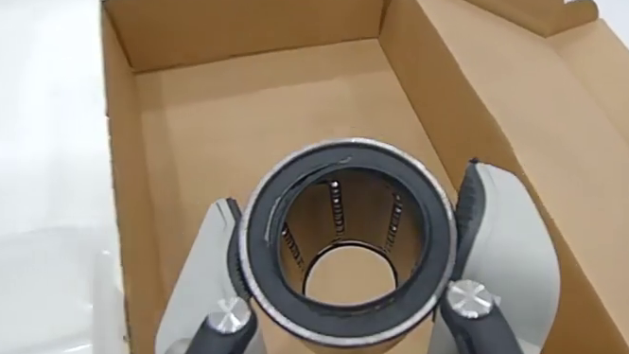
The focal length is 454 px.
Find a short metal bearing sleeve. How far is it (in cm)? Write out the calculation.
Position in the image: (353, 326)
Opposite edges: (289, 333), (407, 154)
Apparent size = √((407 - 289)² + (333 - 154)²) = 214 px
True size ≈ 5.0 cm
Depth = focal length × true size / apparent size = 454 × 5.0 / 214 = 10.6 cm
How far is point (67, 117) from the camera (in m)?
0.33
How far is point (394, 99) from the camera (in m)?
0.36
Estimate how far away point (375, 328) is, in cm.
9.9
